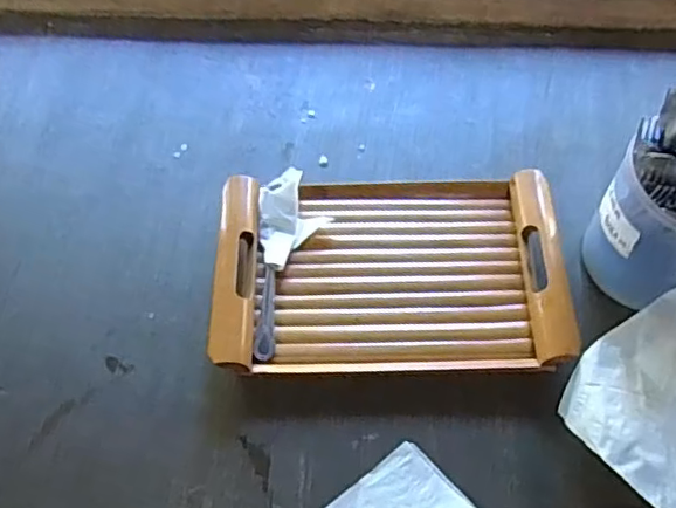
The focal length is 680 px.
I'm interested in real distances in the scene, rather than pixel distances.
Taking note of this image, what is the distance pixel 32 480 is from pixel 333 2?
68.4 cm

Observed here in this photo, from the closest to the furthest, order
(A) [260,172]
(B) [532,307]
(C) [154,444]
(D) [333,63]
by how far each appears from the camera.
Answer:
(C) [154,444]
(B) [532,307]
(A) [260,172]
(D) [333,63]

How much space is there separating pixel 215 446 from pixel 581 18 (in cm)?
69.9

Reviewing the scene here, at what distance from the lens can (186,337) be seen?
67.7 centimetres

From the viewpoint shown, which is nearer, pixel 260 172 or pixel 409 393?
pixel 409 393

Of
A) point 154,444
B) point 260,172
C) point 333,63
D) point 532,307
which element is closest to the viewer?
point 154,444

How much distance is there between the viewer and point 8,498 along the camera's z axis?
0.581 meters

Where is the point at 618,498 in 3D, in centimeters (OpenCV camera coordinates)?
(24.3, 21.2, 57.7)

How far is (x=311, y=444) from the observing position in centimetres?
61.0

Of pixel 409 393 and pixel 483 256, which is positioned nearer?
pixel 409 393

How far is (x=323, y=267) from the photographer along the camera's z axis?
71.3 cm

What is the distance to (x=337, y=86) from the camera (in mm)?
889

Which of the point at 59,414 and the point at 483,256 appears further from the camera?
the point at 483,256

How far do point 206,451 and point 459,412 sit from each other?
238 millimetres

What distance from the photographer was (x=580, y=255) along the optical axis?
28.84 inches

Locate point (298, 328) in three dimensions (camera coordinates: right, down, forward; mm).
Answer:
(-39, 74, 668)

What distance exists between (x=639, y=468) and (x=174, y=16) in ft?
2.520

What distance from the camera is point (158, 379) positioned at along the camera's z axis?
0.651 metres

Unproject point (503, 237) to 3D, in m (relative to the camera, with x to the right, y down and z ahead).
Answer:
(0.175, -0.016, 0.736)

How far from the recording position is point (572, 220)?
0.757 meters

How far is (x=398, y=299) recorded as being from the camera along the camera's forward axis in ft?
2.315

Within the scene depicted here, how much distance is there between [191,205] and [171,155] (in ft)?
0.255

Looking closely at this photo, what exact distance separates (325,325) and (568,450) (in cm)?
25.5
